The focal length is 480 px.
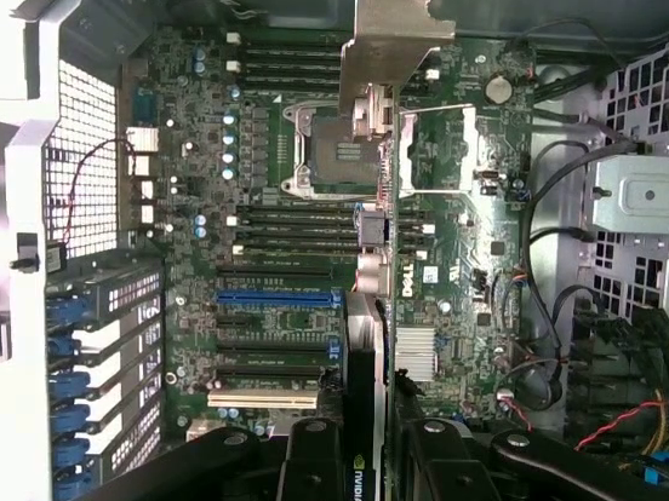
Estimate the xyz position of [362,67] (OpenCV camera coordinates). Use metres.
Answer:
(0.008, -0.050, 0.130)

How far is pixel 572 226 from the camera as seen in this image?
0.39 m

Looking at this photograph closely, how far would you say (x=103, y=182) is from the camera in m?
0.32

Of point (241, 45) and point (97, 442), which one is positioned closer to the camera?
point (97, 442)

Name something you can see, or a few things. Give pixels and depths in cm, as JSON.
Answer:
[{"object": "card", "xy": [373, 349], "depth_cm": 13.4}]

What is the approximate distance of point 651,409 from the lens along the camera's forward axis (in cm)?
31.0

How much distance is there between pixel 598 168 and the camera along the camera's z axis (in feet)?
0.96

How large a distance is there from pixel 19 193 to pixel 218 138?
0.17 m

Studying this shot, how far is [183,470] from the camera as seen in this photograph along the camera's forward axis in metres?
0.09

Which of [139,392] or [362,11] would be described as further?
[139,392]

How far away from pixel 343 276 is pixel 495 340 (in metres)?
0.14

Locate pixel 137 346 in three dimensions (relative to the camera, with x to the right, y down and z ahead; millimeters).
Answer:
(-137, 67, 334)

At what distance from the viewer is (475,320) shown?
15.12 inches

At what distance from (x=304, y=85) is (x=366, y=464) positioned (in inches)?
11.78

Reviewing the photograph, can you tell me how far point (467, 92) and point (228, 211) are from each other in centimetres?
20.7

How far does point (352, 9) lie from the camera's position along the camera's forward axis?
12.69 inches

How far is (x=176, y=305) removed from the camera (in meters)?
0.38

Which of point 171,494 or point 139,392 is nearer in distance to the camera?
point 171,494
